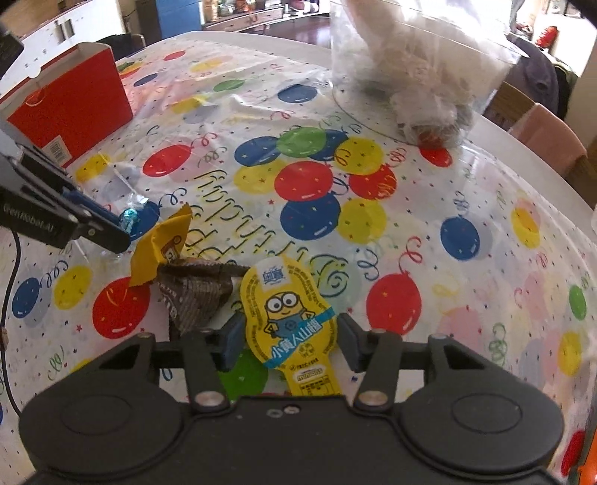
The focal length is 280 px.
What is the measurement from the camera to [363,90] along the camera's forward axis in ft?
0.970

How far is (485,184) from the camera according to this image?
0.786 ft

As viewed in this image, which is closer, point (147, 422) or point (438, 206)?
point (147, 422)

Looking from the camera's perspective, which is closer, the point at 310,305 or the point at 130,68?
the point at 310,305

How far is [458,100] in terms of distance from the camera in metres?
0.207

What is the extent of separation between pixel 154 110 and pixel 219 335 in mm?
325

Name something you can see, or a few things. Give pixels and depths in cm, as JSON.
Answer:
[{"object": "yellow Minion snack", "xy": [289, 317], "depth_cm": 14.3}]

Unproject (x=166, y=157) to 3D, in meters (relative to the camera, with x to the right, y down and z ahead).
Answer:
(-0.125, -0.096, 0.242)

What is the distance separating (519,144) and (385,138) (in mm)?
261

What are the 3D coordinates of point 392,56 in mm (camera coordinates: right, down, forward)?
(90, -181, 195)

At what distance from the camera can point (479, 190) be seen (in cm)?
23.4

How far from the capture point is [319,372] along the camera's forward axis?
0.132m

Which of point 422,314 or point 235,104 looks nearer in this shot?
point 422,314

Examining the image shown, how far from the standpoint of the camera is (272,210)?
21.1cm

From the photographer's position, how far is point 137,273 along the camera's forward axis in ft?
0.531

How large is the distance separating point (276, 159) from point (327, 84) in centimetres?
17.6

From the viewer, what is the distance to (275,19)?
232.8cm

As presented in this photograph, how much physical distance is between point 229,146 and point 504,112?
0.606 meters
